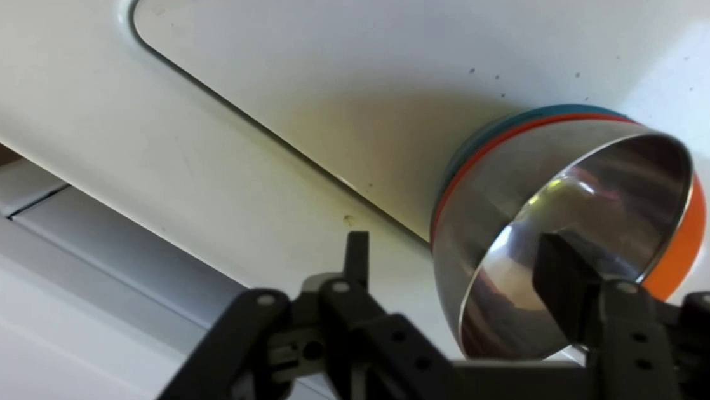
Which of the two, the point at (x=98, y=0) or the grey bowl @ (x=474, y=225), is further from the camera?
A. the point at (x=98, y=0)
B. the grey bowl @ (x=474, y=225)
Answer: A.
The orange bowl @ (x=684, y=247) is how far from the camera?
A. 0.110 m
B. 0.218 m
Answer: B.
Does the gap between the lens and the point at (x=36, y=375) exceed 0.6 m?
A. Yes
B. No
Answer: B.
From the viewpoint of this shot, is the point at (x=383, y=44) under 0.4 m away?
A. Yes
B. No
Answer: A.
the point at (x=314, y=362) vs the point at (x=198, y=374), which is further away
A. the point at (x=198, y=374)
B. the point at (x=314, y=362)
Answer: B.
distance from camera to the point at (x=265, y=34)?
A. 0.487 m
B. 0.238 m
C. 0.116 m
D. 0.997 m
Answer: B.
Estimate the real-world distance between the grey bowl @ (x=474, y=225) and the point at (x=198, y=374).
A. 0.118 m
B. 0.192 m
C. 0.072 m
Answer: A.
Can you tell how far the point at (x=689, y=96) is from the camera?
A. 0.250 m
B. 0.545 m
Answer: A.
